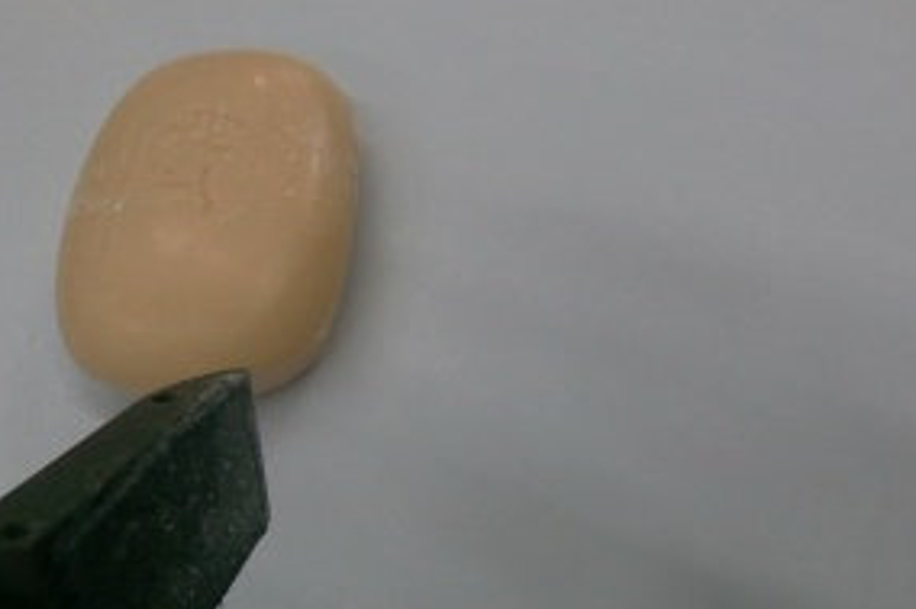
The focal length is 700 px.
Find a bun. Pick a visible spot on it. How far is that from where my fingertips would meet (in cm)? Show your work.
Where the fingertips would meet: at (605, 408), depth ≈ 11.2 cm
Bun: at (211, 217), depth ≈ 13.4 cm
Forward = object depth − fingertip depth = 13.4 − 11.2 = 2.2 cm
Right of the fingertips ≈ -7.4 cm
Down from the fingertips ≈ -3.5 cm
Total distance = √(forward² + right² + down²) = √(2.2² + (-7.4)² + (-3.5)²) = 8.5 cm
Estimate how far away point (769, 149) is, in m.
0.181
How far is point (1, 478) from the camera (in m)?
0.135
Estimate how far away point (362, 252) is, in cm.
16.2
